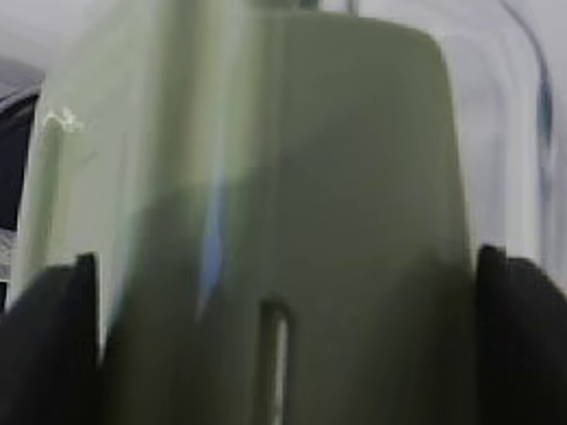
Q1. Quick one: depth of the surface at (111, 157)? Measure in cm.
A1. Around 15.0 cm

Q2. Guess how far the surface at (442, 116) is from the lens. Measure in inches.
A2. Around 4.7 in

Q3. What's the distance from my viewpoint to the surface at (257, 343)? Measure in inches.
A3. Around 4.1 in

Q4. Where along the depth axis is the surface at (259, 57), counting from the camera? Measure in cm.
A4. Around 11.4 cm

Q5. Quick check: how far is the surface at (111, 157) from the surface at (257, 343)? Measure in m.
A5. Around 0.054 m

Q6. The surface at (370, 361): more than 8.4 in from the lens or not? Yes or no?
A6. No

